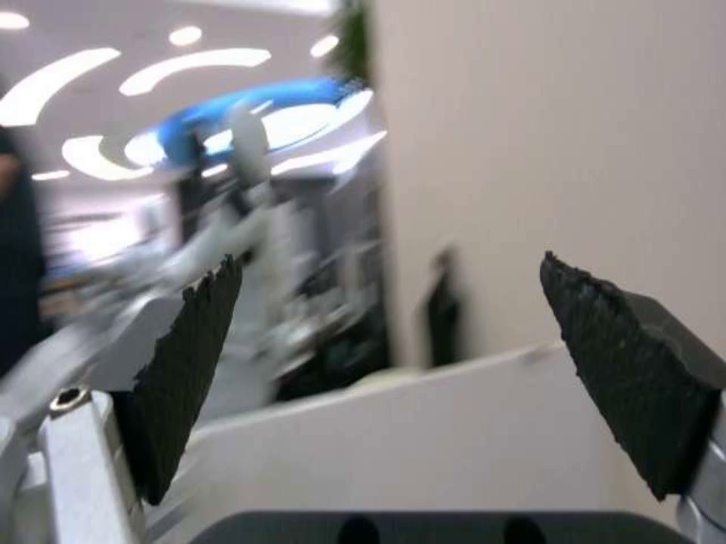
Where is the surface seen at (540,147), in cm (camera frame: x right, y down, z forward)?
(44.2, -23.5, 91.9)

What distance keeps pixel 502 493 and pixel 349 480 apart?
341 millimetres

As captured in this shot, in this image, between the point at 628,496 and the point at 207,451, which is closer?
the point at 207,451

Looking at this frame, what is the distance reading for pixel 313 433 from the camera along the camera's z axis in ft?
2.078

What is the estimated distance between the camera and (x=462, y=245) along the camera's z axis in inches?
49.79

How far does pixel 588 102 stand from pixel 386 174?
1060 millimetres

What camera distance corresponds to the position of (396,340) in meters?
1.848

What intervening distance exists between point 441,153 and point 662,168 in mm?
738

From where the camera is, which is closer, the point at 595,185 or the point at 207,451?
the point at 207,451

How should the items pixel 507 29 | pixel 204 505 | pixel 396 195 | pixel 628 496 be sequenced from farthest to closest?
pixel 396 195 → pixel 507 29 → pixel 628 496 → pixel 204 505

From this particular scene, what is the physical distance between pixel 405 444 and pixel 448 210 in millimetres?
788

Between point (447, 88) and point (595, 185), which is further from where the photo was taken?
point (447, 88)

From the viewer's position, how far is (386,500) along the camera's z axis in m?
0.674

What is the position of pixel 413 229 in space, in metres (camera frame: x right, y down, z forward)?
(0.211, -0.139, 1.584)

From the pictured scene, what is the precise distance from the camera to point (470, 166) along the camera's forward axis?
118.1cm

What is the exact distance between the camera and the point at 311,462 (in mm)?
631

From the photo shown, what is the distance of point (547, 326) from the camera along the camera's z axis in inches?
37.21

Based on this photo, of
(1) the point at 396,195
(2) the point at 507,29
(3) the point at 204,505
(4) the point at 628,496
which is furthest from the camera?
(1) the point at 396,195

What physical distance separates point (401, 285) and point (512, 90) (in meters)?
0.875

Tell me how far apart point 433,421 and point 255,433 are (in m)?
0.333

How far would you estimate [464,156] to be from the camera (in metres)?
1.208

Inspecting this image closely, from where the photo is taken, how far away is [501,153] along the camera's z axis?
1.047 meters

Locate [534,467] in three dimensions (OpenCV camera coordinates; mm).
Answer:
(370, 319, 795)
